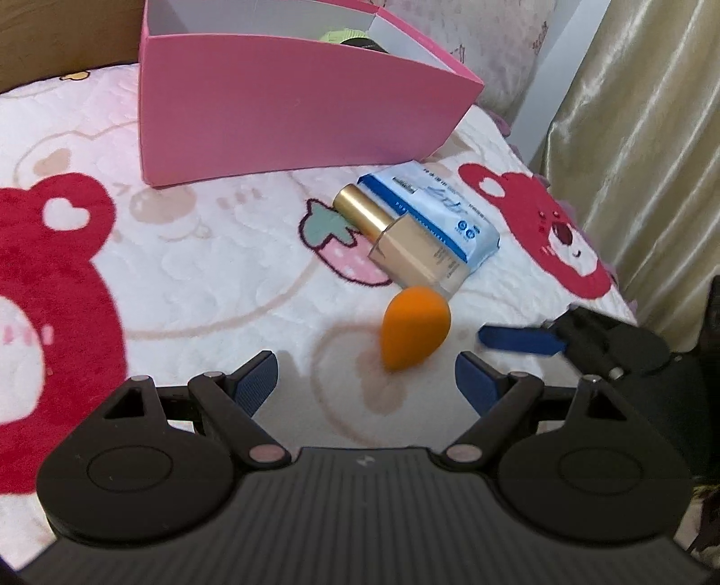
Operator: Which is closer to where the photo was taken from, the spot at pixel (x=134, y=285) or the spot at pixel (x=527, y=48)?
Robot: The spot at pixel (x=134, y=285)
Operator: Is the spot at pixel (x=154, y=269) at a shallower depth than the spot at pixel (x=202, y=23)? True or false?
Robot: True
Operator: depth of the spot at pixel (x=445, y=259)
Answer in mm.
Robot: 228 millimeters
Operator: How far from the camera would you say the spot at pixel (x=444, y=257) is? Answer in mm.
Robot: 228 millimeters
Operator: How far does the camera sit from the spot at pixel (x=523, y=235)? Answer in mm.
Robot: 336 millimeters
